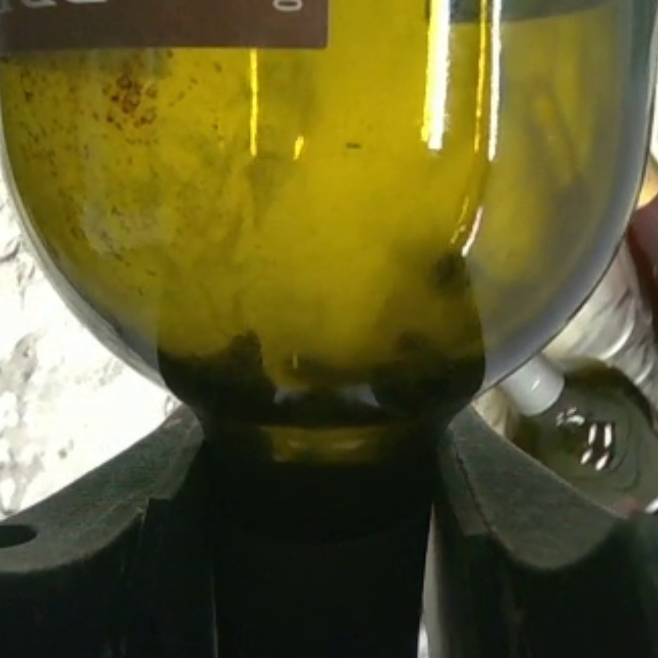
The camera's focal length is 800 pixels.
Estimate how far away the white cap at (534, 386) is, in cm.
36.2
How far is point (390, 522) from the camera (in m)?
0.100
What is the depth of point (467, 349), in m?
0.086
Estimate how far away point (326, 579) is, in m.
0.098
